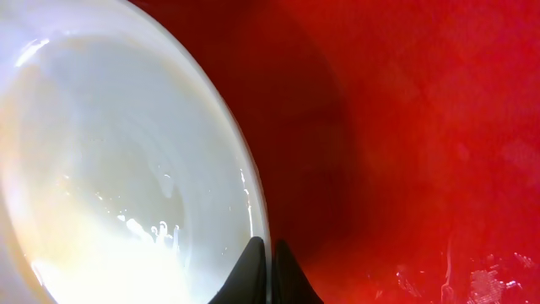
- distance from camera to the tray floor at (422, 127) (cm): 8.5
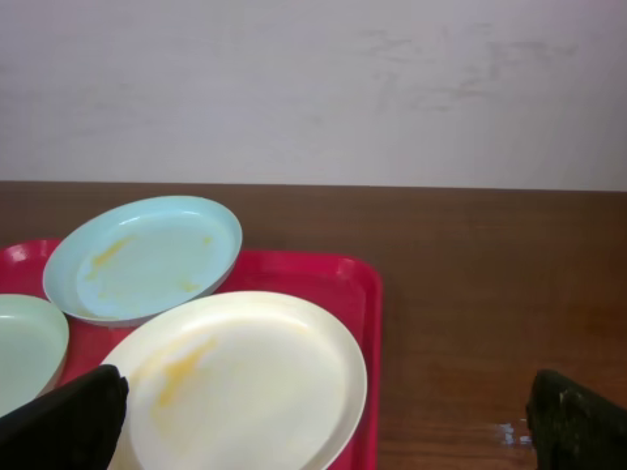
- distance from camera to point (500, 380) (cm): 30.6
